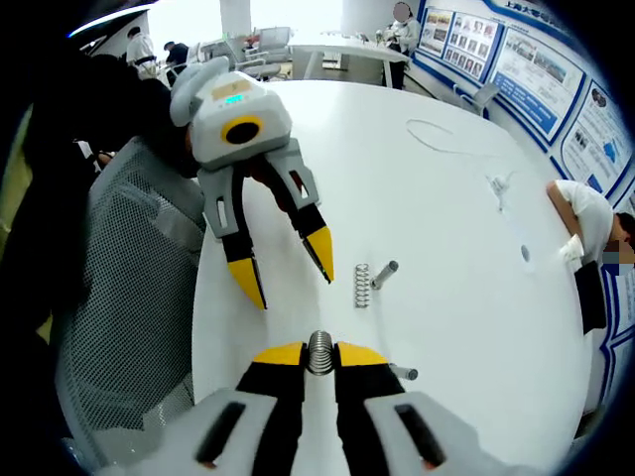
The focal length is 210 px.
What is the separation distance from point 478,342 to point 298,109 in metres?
0.599

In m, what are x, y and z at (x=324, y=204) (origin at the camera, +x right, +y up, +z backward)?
(0.006, 0.058, -0.298)

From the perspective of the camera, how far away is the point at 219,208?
15.9cm

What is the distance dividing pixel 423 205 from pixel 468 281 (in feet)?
0.467

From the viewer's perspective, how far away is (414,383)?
0.619 ft

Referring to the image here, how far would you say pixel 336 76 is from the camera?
2.370 m

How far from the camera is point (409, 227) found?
0.947 ft

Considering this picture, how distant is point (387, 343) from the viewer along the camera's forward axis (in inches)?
8.37

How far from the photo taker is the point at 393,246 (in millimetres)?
273

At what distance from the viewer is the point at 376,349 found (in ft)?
0.687

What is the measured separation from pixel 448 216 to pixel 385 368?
31.6cm

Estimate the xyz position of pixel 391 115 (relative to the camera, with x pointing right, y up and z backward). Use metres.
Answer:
(0.188, 0.347, -0.461)

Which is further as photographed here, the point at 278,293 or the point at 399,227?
the point at 399,227

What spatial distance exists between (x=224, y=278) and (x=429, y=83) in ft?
12.968

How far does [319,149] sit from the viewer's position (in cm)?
36.1

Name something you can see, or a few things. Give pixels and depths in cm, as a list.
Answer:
- spring [318,352]: 10.4 cm

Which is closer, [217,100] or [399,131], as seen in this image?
[217,100]

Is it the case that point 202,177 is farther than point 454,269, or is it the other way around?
point 454,269
